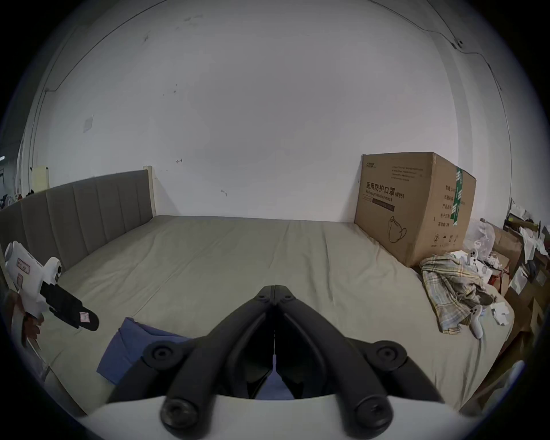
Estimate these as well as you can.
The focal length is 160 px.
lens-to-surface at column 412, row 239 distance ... 53.5 cm
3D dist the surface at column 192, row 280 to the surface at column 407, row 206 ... 89.4 cm
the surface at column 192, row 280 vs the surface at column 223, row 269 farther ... the surface at column 223, row 269
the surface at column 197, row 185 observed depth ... 100.4 cm
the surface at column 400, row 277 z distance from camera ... 47.2 cm
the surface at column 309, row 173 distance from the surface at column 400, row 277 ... 78.6 cm
